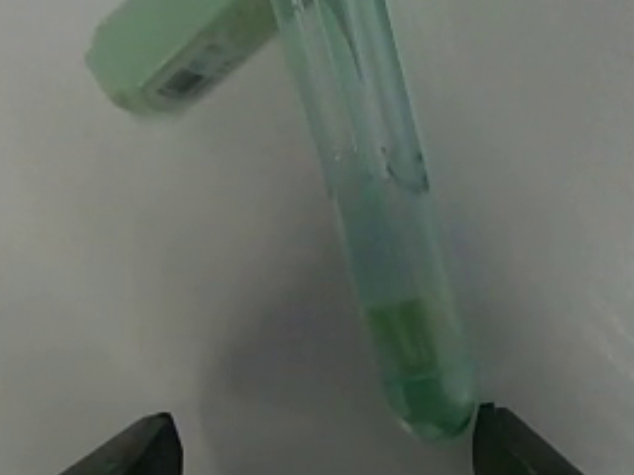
Prompt: The surface at 350,360 — depth? Measure in inches.
Response: 6.1

Prompt: How far off is the surface at 449,288 from whoever took this picture? Measure in inches.
Response: 5.9

Prompt: in the picture how much farther away the surface at 423,459 is than the surface at 536,459
Measure in inches.
Response: 1.4

Prompt: does the surface at 391,367 sit further than 3 inches away from the lens
Response: yes

Prompt: camera to the surface at 66,208 distance pls
Measure in inches.
Response: 6.6

Prompt: camera to the surface at 584,194 distance pls
Measure in inches.
Response: 5.7

